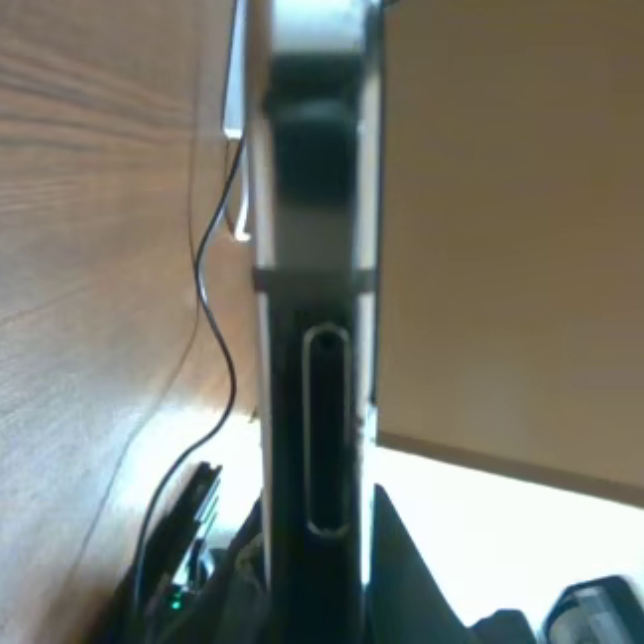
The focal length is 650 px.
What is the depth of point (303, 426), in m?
0.061
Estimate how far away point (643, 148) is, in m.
0.835
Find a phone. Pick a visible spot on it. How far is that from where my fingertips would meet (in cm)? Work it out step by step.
Where the fingertips would meet: at (331, 515), depth ≈ 9.5 cm
Phone: at (317, 18), depth ≈ 5.4 cm
Forward = object depth - fingertip depth = 5.4 - 9.5 = -4.1 cm
Right of the fingertips ≈ -0.1 cm
Down from the fingertips ≈ -5.6 cm
Distance = sqrt(forward^2 + right^2 + down^2) = sqrt((-4.1)^2 + (-0.1)^2 + (-5.6)^2) = 6.9 cm
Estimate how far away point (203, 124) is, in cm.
45.0
